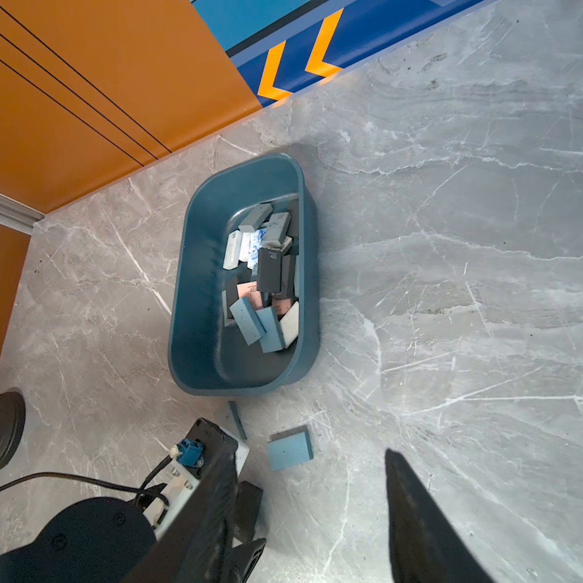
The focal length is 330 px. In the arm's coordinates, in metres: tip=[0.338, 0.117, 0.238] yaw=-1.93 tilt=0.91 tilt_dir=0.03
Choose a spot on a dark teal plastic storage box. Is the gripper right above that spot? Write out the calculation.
Dark teal plastic storage box: pixel (194, 302)
Spot straight below the gripper: (424, 435)
Error right in the picture ≈ -0.242 m
Error up in the picture ≈ 0.131 m
Picture right, in the arm's axes = (cos(yaw), sin(yaw)) = (cos(-1.93), sin(-1.93)) = (-0.352, -0.936)
Picture up, in the arm's axes = (-sin(yaw), cos(yaw)) = (0.936, -0.352)
Move = error right × picture right + error up × picture up = -0.242 × (-0.352, -0.936) + 0.131 × (0.936, -0.352) = (0.208, 0.180) m
Target = tip + move = (0.338, 0.117) + (0.208, 0.180) = (0.546, 0.297) m
Length of the move = √(0.208² + 0.180²) = 0.275 m
Lined up (within 0.02 m)? 0.275 ≥ 0.02, so no
